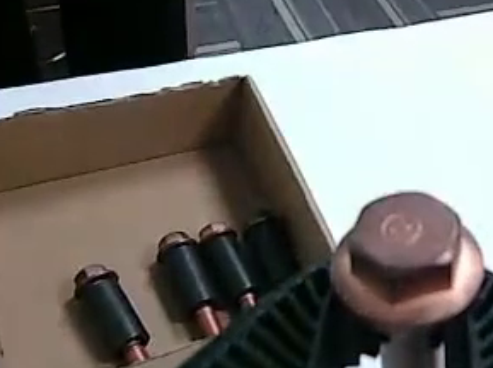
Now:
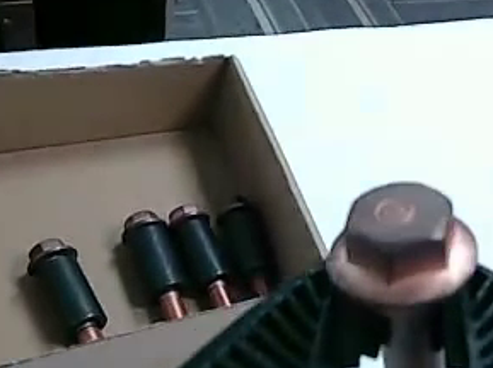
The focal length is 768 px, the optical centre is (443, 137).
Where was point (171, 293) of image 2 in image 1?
[205, 309]
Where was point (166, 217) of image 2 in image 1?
[196, 236]
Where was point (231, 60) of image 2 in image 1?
[246, 80]
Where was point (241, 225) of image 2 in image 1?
[266, 239]
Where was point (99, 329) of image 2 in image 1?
[143, 347]
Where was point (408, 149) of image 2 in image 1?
[420, 150]
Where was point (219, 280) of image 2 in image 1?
[248, 293]
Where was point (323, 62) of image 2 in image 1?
[335, 70]
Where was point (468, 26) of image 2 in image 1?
[474, 21]
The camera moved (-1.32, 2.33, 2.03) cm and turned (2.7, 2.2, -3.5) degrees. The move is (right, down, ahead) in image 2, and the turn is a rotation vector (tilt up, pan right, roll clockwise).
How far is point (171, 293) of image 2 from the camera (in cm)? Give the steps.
Same point in image 1: (205, 309)
Lens distortion: small
With the camera's turn undone = (205, 309) rotated by (-2.7, -2.2, 3.5) degrees = (158, 334)
Parallax in y = 334 - 293 = 41 px
Pixels from centre = 334 - 137 = 197 px
Depth = (focal length * move down - pixels from centre * move ahead) / parallax = (768 * 2.33 - 197 * 2.03) / 41 = (1789.44 - 399.91) / 41 = 1389.53 / 41 = 33.9 cm
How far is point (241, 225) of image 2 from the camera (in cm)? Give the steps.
Same point in image 1: (266, 239)
Lens distortion: small
With the camera's turn undone = (266, 239) rotated by (-2.7, -2.2, 3.5) degrees = (226, 265)
Parallax in y = 265 - 225 = 40 px
Pixels from centre = 265 - 137 = 128 px
Depth = (focal length * move down - pixels from centre * move ahead) / parallax = (768 * 2.33 - 128 * 2.03) / 40 = (1789.44 - 259.84) / 40 = 1529.6 / 40 = 38.2 cm
